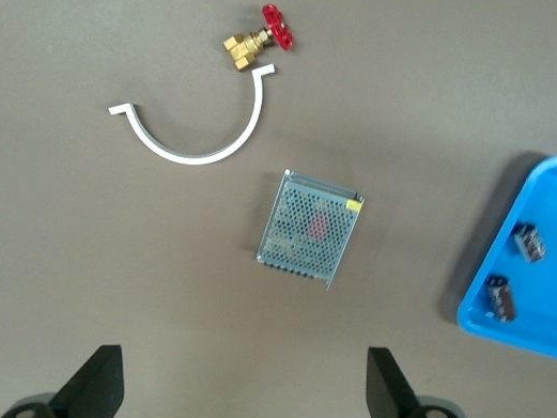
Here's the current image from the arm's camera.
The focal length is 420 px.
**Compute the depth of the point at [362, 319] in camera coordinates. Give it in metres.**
0.605

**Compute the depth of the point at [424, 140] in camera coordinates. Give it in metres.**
0.528

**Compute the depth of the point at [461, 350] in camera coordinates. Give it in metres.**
0.630

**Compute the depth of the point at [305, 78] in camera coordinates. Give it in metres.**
0.498

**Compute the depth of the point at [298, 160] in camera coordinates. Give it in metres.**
0.529

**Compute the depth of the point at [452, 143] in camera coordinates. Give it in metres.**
0.531

